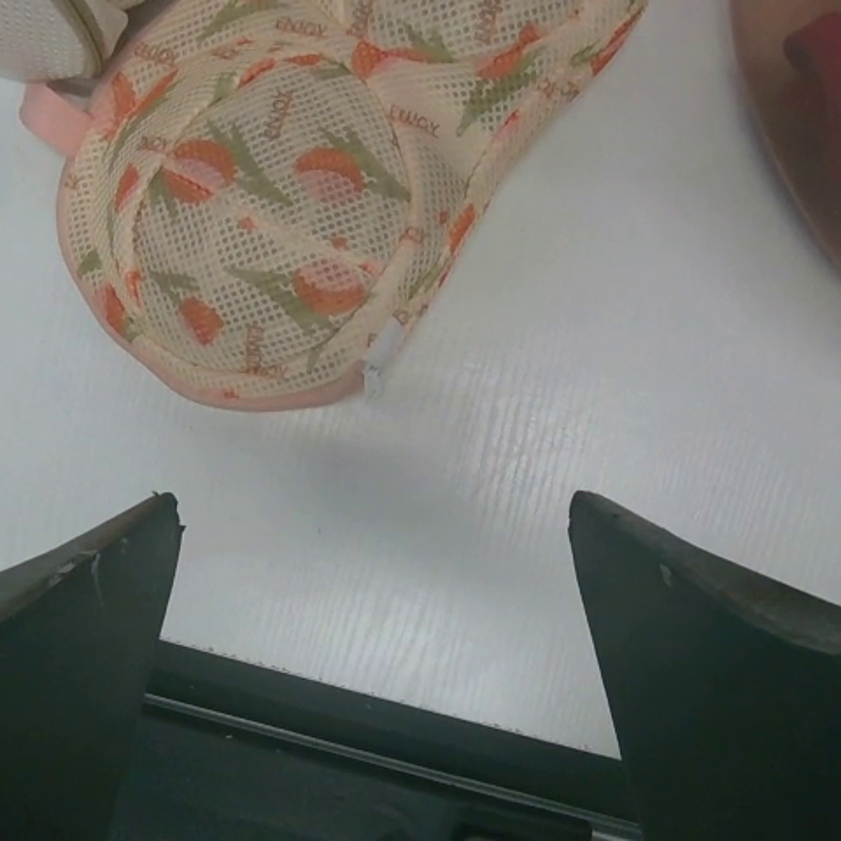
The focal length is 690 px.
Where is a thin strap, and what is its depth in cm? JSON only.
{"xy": [55, 121], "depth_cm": 29.9}
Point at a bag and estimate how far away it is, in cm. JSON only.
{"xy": [16, 39], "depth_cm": 27.6}
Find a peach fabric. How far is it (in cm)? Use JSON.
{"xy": [284, 170], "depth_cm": 26.8}
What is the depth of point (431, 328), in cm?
32.2
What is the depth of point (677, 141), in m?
0.317
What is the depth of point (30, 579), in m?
0.095
